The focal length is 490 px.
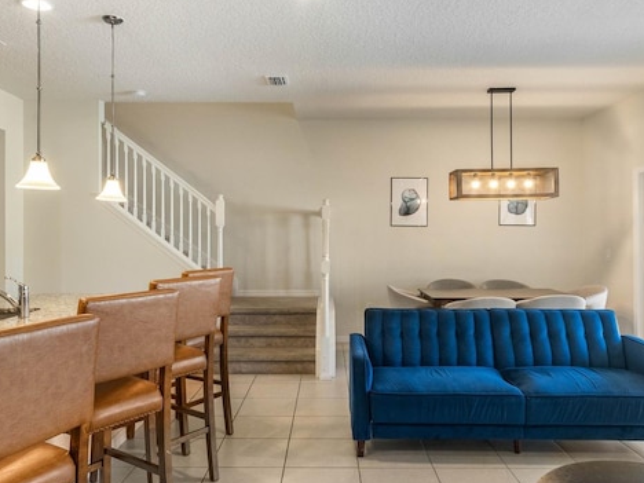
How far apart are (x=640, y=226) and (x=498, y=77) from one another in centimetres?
242

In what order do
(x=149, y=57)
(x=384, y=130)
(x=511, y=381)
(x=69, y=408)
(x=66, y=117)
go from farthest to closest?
(x=384, y=130) → (x=66, y=117) → (x=149, y=57) → (x=511, y=381) → (x=69, y=408)

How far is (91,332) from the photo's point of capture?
5.22 feet

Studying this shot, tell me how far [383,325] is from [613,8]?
2806 mm

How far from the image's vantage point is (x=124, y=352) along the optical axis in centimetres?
211

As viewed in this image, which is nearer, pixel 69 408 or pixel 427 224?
pixel 69 408

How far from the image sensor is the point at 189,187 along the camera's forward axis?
6.23m

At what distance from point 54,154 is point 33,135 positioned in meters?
0.32

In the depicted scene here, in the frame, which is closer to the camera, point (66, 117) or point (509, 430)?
point (509, 430)

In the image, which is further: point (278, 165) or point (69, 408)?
point (278, 165)

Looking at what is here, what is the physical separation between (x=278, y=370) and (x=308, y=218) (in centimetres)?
240

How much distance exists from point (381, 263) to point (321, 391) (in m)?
2.58

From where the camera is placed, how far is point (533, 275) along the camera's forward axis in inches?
271

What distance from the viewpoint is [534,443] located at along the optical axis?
3.54 meters

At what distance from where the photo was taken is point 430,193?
6.91 m

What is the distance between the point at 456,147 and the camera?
6.88 metres

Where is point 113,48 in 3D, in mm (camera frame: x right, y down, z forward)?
(-1756, -1623, 4130)

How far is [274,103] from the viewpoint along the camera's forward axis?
6888 millimetres

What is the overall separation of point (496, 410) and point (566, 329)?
3.72 ft

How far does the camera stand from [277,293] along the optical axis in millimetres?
6935

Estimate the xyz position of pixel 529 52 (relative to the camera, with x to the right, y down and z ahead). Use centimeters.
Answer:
(179, -163, 424)

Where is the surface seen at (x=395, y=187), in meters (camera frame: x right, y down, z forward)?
(1.04, -0.76, 6.91)

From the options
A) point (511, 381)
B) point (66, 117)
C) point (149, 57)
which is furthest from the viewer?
point (66, 117)
